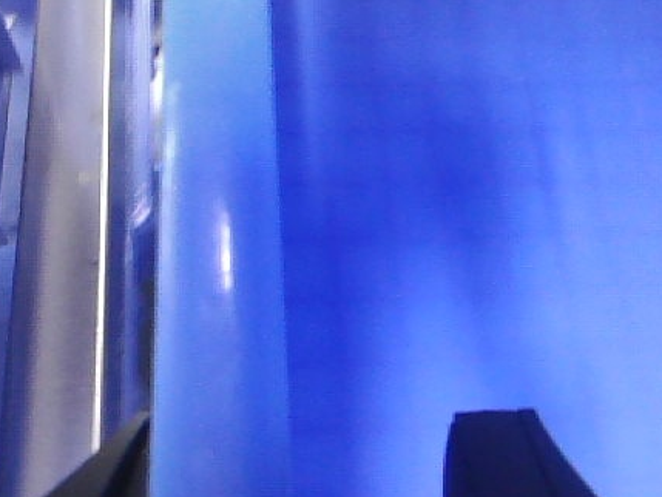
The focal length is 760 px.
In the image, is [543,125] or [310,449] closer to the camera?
[310,449]

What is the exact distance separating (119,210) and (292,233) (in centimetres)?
6.7

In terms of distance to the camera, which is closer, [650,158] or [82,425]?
[82,425]

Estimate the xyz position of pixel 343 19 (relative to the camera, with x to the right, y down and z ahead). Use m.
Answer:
(0.005, -0.091, 0.299)

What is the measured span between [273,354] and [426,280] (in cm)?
16.4

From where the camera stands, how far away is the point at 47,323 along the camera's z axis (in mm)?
264

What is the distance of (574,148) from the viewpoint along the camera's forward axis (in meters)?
0.286

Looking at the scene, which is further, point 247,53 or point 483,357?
point 483,357

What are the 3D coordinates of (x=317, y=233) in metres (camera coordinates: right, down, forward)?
(-0.005, -0.005, 0.271)

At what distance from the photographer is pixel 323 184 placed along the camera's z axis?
277 millimetres

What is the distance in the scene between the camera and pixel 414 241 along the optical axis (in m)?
0.268

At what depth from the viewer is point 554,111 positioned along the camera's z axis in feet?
0.952

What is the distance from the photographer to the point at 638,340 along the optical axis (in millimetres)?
261

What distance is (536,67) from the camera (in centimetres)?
29.7

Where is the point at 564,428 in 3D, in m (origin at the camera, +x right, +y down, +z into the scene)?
(0.075, 0.058, 0.248)

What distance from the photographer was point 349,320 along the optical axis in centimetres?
25.8

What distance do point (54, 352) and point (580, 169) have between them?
199 millimetres

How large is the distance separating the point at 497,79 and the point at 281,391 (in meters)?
0.219

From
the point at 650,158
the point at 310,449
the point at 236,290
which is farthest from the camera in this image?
the point at 650,158

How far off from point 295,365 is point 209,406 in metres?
0.160

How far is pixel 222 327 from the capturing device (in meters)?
0.102

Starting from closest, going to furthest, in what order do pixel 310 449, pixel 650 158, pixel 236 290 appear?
pixel 236 290 < pixel 310 449 < pixel 650 158

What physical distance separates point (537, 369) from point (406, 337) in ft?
0.146
